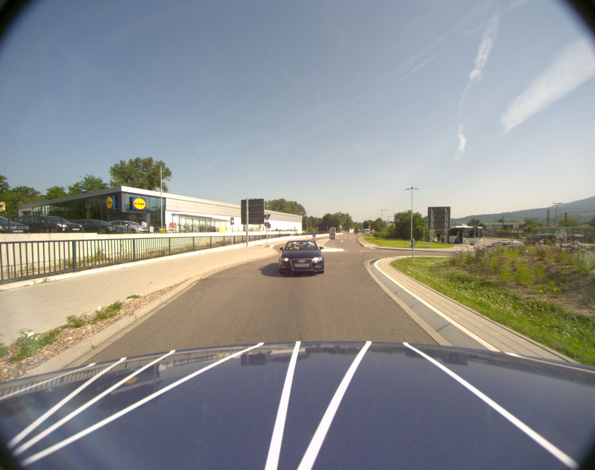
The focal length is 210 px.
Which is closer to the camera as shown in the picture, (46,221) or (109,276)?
(109,276)

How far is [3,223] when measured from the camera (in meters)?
11.6

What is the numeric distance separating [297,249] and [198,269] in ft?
16.0

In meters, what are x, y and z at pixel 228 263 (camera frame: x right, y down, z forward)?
(-4.09, 1.50, 12.14)

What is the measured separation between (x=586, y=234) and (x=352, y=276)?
5562 cm

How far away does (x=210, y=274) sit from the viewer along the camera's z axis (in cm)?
892

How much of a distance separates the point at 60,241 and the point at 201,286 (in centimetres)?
1471

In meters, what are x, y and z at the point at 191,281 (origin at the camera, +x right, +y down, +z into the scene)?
(-3.86, 1.59, 7.51)

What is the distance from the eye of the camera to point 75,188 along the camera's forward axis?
202ft

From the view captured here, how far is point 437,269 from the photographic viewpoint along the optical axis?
966 cm

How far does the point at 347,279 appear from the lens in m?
7.88

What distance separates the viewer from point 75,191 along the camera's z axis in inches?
2407

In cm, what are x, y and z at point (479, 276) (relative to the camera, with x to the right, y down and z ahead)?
(620, 135, 716)

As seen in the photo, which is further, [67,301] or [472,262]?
[472,262]

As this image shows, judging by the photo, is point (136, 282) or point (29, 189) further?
point (29, 189)

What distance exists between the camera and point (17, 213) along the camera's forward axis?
52744mm

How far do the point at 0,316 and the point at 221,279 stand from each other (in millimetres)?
5028

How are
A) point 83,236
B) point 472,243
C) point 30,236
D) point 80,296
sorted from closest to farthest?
point 80,296 < point 30,236 < point 83,236 < point 472,243

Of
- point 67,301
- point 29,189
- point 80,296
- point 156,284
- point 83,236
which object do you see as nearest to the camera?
point 67,301

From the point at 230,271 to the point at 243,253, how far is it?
769cm

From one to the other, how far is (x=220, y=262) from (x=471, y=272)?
39.4 feet

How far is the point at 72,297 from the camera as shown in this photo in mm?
5706

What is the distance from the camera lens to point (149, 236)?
863 inches
